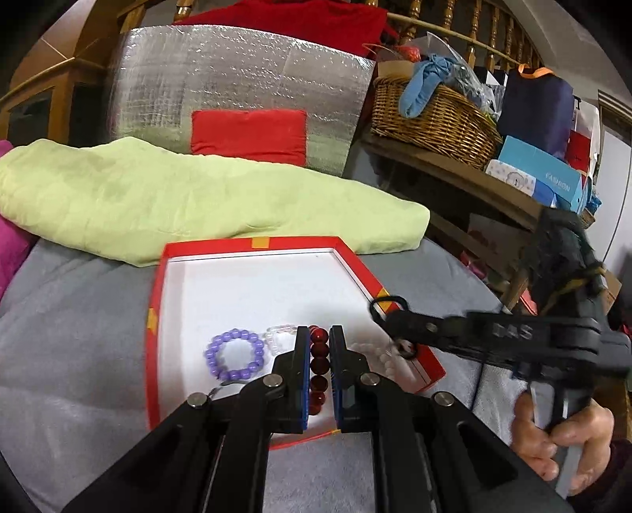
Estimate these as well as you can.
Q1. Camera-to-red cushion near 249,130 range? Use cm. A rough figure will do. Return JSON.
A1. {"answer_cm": 70}

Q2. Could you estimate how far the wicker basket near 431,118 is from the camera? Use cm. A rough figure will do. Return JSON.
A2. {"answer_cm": 55}

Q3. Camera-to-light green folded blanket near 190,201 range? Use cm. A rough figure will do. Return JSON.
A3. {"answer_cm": 31}

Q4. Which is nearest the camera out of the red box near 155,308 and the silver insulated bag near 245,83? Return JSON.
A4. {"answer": "red box"}

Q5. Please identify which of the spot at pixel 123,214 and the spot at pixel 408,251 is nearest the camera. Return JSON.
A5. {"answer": "spot at pixel 123,214"}

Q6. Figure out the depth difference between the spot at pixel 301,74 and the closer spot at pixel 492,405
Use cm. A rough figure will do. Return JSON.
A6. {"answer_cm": 47}

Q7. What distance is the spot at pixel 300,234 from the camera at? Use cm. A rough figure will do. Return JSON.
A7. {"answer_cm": 38}

